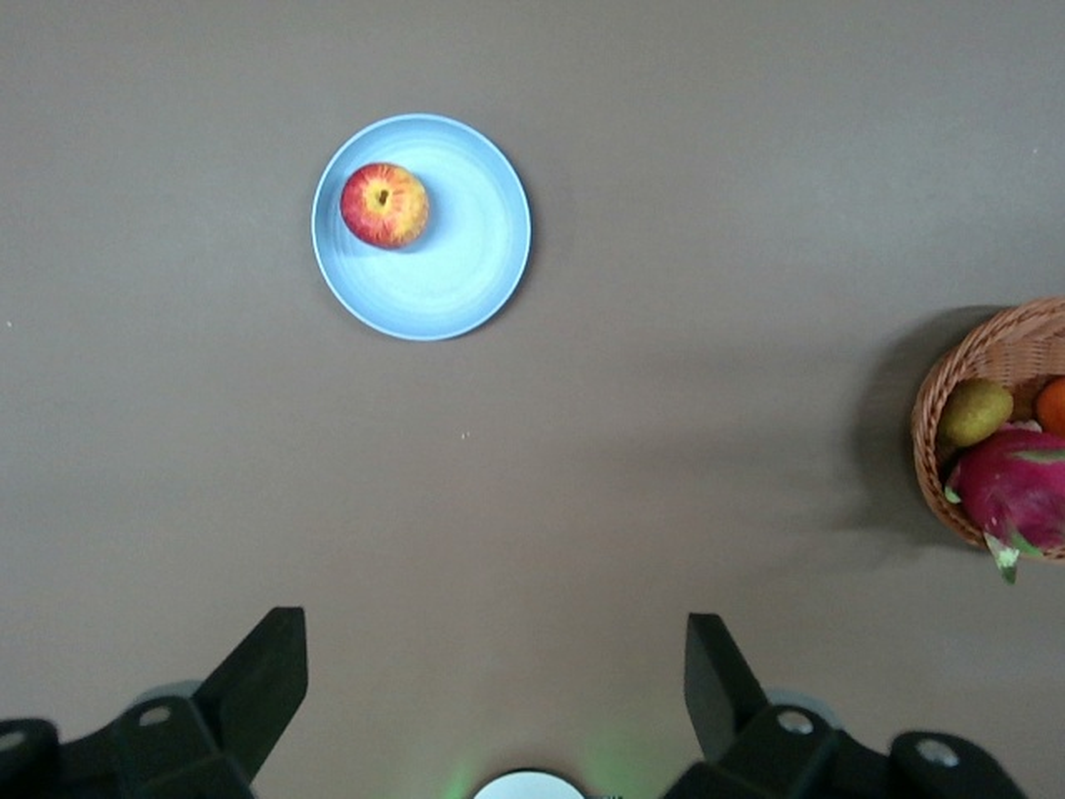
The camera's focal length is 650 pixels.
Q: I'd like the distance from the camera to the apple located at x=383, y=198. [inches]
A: 21.4 inches
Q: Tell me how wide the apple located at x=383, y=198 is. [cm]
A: 7.2 centimetres
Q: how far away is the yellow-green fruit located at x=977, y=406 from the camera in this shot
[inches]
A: 22.6 inches
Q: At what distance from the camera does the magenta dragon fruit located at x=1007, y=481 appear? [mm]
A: 553 millimetres
